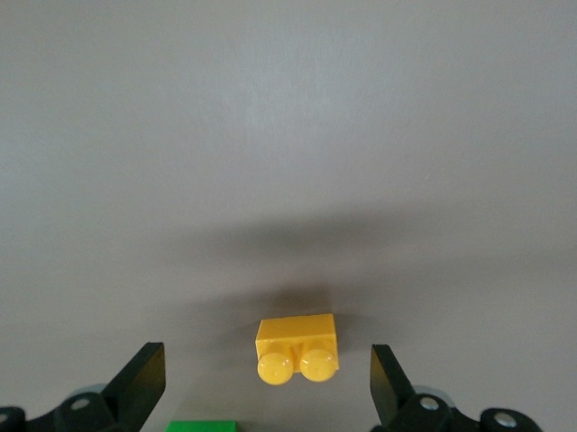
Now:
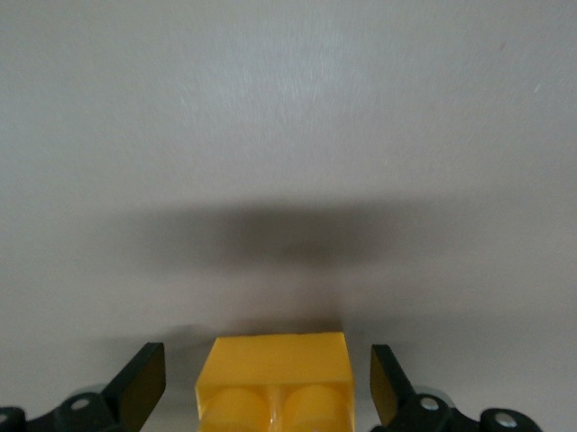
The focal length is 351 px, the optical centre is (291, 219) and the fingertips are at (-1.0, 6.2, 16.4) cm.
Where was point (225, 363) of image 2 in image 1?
[269, 331]
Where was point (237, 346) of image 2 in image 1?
[273, 322]
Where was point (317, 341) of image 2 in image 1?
[317, 317]
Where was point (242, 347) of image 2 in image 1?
[276, 323]
